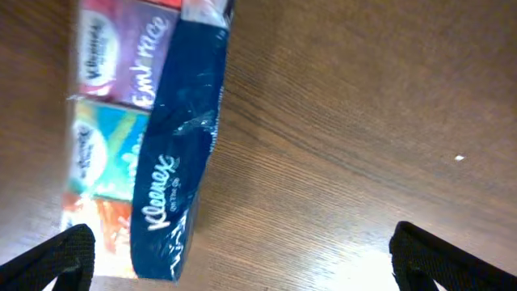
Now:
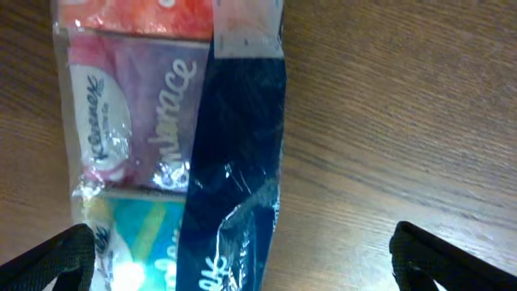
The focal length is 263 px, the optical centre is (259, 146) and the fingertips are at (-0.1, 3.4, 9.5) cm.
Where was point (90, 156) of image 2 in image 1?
[85, 75]
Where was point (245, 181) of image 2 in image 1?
[193, 106]
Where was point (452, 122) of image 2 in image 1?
[349, 100]
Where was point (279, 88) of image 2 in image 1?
[222, 47]
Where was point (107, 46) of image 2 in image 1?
[110, 0]
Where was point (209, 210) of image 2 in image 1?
[165, 121]
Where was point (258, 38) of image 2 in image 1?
[210, 12]
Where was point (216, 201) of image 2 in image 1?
[171, 116]
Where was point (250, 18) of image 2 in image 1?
out of view
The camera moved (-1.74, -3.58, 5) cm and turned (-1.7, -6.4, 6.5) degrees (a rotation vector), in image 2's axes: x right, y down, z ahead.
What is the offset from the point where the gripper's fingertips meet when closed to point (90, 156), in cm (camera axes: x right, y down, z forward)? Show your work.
In image 1: (85, 75)
Lens distortion: small
Corrected for the turn = (85, 75) rotated by (1.7, 6.4, -6.5) degrees = (117, 89)
Parallax in y = 89 - 156 = -67 px
Pixels from centre = 89 - 146 = -57 px
Depth = (focal length * move down - pixels from centre * move ahead) / parallax = (263 * (-3.58) - (-57) * 5) / (-67) = (-941.54 - (-285)) / (-67) = -656.54 / (-67) = 9.8 cm
Right of the camera = (x - centre x) * depth / focal length = (90 - 259) * 9.8 / 263 = -6.3 cm
Down from the camera = (y - centre y) * depth / focal length = (156 - 146) * 9.8 / 263 = 0.4 cm
From the fingertips = (right, down, depth) - fingertips = (-6.3, 0.4, 9.8) - (-0.1, 3.4, 9.5) = (-6.2, -3.0, 0.3) cm
Is that point where the fingertips would close? no
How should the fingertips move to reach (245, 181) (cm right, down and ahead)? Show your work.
In image 1: (193, 106)
Lens distortion: small
Corrected for the turn = (193, 106) rotated by (1.7, 6.4, -6.5) degrees = (219, 105)
Parallax in y = 105 - 181 = -76 px
Pixels from centre = 105 - 146 = -41 px
Depth = (focal length * move down - pixels from centre * move ahead) / parallax = (263 * (-3.58) - (-41) * 5) / (-76) = (-941.54 - (-205)) / (-76) = -736.54 / (-76) = 9.7 cm
Right of the camera = (x - centre x) * depth / focal length = (245 - 259) * 9.7 / 263 = -0.5 cm
Down from the camera = (y - centre y) * depth / focal length = (181 - 146) * 9.7 / 263 = 1.3 cm
From the fingertips = (right, down, depth) - fingertips = (-0.5, 1.3, 9.7) - (-0.1, 3.4, 9.5) = (-0.4, -2.1, 0.2) cm
Is that point where the fingertips would close? maybe
